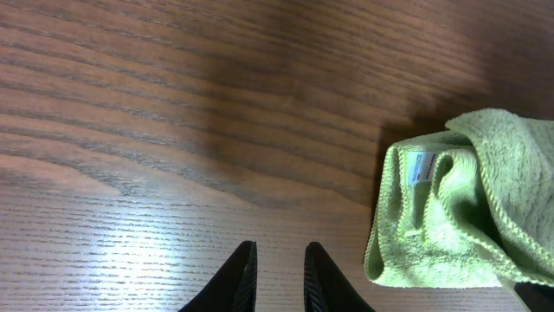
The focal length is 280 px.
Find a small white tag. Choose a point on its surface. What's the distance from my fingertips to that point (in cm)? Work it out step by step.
Where the fingertips would meet: at (275, 256), depth ≈ 9.5 cm
Small white tag: at (421, 159), depth ≈ 16.2 cm
Forward = object depth − fingertip depth = 16.2 − 9.5 = 6.7 cm
Right of the fingertips ≈ 8.4 cm
Down from the fingertips ≈ -3.2 cm
Distance = √(forward² + right² + down²) = √(6.7² + 8.4² + (-3.2)²) = 11.2 cm
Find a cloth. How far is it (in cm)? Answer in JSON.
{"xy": [448, 252], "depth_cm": 16.9}
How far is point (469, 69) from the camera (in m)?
0.203
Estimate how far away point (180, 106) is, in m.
0.158
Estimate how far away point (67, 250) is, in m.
0.153
